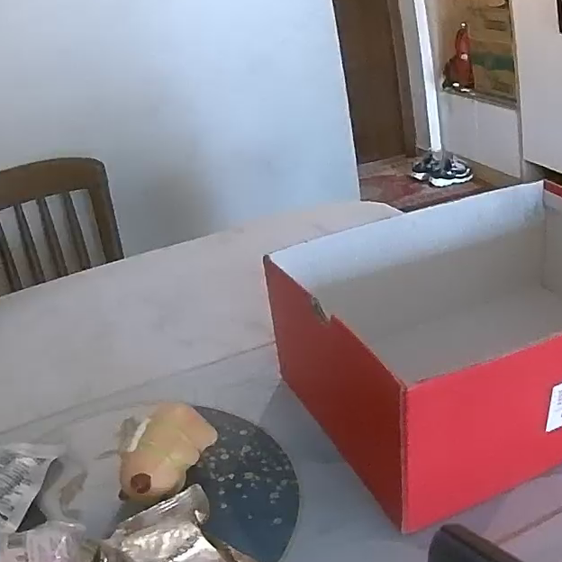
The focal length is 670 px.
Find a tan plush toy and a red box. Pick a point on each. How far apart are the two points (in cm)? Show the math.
Tan plush toy: at (157, 458), depth ≈ 43.5 cm
Red box: at (507, 296), depth ≈ 58.3 cm
Gap across the image ≈ 33.6 cm
Depth gap = 58.3 - 43.5 = 14.8 cm
Straight-line distance = √(gap across the image² + depth gap²) = √(33.6² + 14.8²) = 36.7 cm
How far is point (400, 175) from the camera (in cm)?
311.4
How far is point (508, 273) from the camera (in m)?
0.571
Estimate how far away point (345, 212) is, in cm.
83.6
